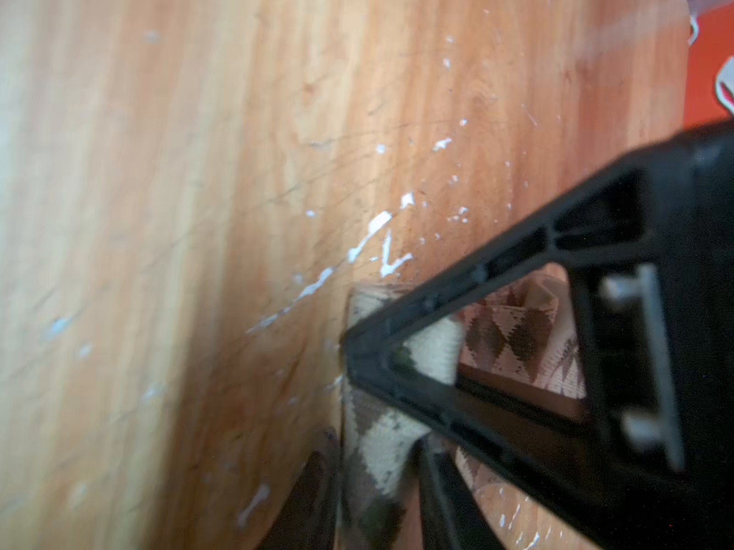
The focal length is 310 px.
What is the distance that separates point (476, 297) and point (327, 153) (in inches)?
2.40

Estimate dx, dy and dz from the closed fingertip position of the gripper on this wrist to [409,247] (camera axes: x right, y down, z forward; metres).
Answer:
(0.013, -0.058, 0.021)

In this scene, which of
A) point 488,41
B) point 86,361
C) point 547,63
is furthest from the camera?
point 547,63

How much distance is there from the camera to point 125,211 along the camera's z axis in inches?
2.64

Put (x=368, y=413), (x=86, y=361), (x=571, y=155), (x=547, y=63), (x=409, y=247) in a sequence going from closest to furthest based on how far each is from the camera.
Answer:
(x=86, y=361), (x=368, y=413), (x=409, y=247), (x=547, y=63), (x=571, y=155)

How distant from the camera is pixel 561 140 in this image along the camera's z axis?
0.20m

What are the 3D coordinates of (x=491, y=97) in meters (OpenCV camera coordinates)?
(0.061, -0.082, 0.147)

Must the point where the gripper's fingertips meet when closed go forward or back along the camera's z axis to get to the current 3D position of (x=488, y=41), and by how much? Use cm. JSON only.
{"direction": "forward", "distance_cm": 4.8}

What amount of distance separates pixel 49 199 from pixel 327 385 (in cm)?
7.6

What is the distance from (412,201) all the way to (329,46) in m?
0.05

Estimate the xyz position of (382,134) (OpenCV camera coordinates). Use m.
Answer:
(0.006, -0.046, 0.107)

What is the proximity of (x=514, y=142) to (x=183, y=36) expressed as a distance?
0.500 ft

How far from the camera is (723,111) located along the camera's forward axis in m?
0.46

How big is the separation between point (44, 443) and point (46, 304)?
0.98 inches

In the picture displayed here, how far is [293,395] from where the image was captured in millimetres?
92

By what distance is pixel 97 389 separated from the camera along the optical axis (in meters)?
0.07

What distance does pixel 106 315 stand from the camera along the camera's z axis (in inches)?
2.61

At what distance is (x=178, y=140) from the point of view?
0.07 metres

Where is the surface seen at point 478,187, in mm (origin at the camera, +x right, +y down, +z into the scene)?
(53, -39, 143)

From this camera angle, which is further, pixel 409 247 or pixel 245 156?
pixel 409 247

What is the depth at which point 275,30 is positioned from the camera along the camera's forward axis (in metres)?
0.08

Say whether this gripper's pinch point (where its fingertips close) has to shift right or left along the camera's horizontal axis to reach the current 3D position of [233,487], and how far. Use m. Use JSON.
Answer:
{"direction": "left", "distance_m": 0.037}

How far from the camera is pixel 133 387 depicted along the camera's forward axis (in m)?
0.07

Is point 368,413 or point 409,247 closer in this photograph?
point 368,413

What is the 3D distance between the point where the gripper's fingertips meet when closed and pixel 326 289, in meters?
0.05

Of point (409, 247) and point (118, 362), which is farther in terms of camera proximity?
point (409, 247)

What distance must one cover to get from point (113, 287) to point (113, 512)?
4.5 cm
